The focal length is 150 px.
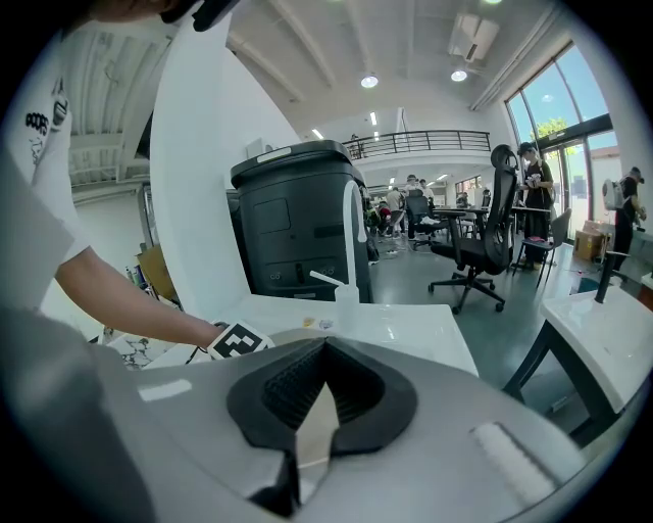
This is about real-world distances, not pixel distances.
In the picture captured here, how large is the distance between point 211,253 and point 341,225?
0.488 metres

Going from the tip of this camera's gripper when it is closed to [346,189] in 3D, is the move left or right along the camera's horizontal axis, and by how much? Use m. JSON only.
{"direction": "right", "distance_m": 0.047}

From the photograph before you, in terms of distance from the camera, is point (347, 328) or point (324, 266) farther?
point (324, 266)

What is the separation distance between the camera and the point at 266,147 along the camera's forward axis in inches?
61.08

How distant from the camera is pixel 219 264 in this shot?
0.508 m

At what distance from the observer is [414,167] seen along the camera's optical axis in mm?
4374

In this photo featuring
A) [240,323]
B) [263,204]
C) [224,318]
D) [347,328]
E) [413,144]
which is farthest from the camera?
[413,144]

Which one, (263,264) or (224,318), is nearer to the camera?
(224,318)

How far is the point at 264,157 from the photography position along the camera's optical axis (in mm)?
443

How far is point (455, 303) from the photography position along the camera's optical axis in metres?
1.044

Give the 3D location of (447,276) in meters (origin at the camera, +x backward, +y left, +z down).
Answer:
(-1.498, -1.375, 0.154)

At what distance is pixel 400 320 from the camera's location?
349 mm

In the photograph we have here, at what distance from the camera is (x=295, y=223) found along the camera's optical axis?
0.563 meters

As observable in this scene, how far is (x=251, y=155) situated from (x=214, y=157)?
4.873 feet

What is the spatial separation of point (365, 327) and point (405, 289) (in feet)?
4.367

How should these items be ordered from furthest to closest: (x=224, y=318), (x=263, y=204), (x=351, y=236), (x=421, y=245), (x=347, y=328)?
(x=421, y=245), (x=263, y=204), (x=224, y=318), (x=347, y=328), (x=351, y=236)

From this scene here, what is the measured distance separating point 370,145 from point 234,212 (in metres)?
5.747

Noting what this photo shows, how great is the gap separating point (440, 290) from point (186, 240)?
1822mm

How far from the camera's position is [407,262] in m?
2.181

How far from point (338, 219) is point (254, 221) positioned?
1.114ft

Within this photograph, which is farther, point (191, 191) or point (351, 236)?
point (191, 191)

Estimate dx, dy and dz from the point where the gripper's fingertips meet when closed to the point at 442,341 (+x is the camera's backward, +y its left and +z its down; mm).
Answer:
(-155, -252, 115)

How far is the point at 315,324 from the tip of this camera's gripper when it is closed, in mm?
320

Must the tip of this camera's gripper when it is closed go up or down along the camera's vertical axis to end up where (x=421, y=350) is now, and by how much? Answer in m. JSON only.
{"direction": "down", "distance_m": 0.132}

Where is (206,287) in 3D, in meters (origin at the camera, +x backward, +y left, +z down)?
(-0.455, 0.421, 0.086)

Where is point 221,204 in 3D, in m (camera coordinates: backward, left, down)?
(-0.507, 0.406, -0.224)

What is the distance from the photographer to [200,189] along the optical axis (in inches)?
16.76
